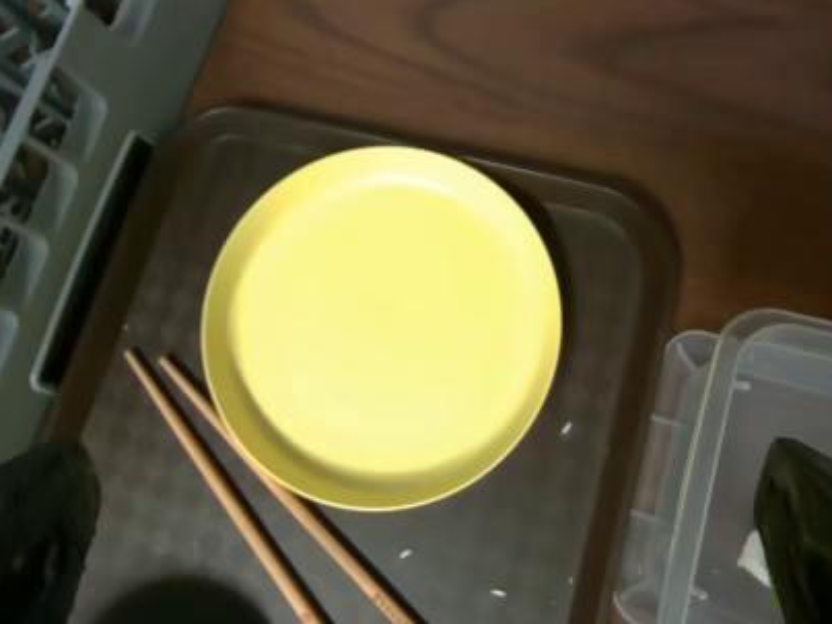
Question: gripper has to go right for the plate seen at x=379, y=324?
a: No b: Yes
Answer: a

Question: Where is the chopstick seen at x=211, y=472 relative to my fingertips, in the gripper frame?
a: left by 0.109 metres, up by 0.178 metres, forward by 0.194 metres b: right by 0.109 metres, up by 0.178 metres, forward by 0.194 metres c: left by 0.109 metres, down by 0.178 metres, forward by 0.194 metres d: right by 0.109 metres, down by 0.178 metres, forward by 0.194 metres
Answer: c

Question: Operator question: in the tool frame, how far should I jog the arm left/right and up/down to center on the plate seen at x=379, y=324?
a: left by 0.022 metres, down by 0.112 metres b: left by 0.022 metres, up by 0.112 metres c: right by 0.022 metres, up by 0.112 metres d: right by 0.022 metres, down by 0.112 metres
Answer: a

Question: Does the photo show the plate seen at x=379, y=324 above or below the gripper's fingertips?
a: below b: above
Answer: b

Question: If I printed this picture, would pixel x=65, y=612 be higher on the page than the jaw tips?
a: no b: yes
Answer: a

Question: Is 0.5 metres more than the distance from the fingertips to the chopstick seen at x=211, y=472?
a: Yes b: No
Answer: a

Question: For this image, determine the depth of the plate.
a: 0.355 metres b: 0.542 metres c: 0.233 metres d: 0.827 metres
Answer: a

